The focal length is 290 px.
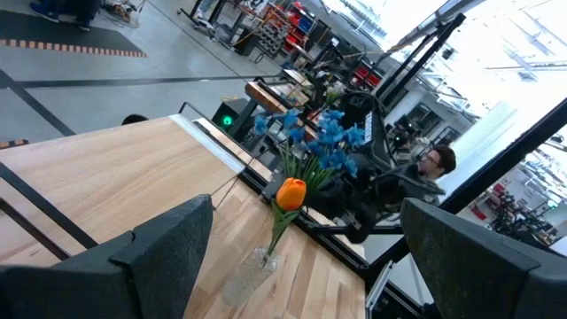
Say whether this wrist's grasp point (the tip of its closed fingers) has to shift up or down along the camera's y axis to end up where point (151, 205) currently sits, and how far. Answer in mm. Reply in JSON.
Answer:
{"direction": "down", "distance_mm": 43}

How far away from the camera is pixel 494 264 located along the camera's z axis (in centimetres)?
6.6

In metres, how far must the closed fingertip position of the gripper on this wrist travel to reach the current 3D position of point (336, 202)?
0.395

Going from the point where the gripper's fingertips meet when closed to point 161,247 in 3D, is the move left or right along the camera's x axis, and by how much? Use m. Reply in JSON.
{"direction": "left", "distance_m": 0.041}

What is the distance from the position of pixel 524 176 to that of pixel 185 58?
525.1cm

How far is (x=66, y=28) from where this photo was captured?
9.020ft

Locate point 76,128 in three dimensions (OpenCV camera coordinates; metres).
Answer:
(-1.393, -0.225, 1.897)

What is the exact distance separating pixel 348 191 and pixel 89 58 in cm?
301.5

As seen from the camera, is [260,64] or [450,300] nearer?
[450,300]

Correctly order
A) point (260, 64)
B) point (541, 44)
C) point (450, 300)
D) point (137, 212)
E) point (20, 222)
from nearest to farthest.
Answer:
point (450, 300) → point (20, 222) → point (137, 212) → point (541, 44) → point (260, 64)

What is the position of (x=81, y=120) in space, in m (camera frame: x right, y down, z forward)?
(-1.414, -0.289, 1.968)

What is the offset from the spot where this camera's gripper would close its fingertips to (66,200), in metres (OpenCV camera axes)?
(-0.267, 0.027, 0.224)

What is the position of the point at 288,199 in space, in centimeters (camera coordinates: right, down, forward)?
(0.4, 5.0, 38.0)

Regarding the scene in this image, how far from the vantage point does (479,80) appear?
4.225 meters

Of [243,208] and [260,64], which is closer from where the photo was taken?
[243,208]

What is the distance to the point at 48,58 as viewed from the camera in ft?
7.360

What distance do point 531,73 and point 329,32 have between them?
2.953 m

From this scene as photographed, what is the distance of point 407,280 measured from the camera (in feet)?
9.246

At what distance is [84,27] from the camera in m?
2.971

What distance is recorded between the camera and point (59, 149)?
38.1 cm

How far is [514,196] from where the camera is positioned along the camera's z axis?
4.237 metres

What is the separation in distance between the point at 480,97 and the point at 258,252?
485.4cm

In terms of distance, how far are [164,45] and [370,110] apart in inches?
159.07

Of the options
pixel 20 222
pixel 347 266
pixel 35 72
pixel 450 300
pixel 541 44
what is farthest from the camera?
pixel 541 44

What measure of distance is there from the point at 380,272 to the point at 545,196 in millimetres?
4661

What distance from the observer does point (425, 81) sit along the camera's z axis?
449.2 centimetres

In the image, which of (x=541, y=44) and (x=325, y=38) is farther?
(x=325, y=38)
